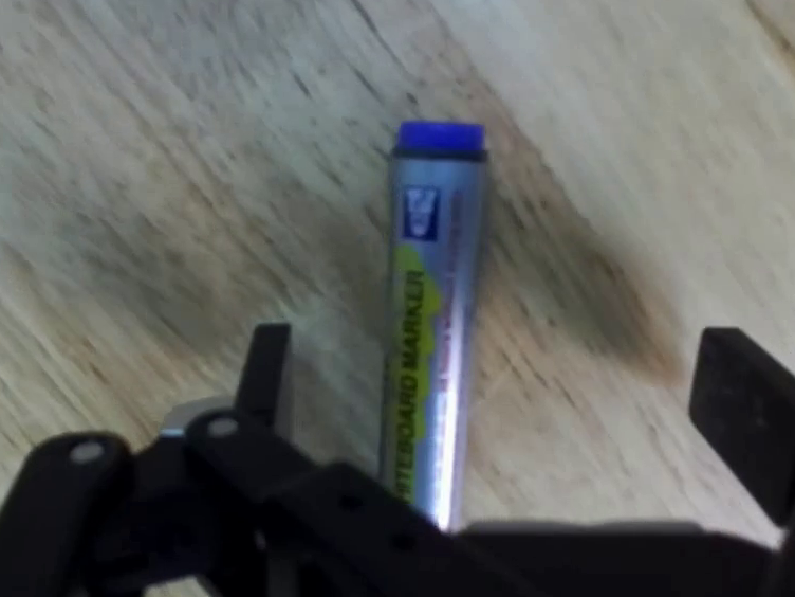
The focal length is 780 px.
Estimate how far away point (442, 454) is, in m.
0.160
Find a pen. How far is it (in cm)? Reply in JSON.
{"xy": [437, 302], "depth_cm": 15.4}
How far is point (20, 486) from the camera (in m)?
0.101
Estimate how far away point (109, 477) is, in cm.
10.3
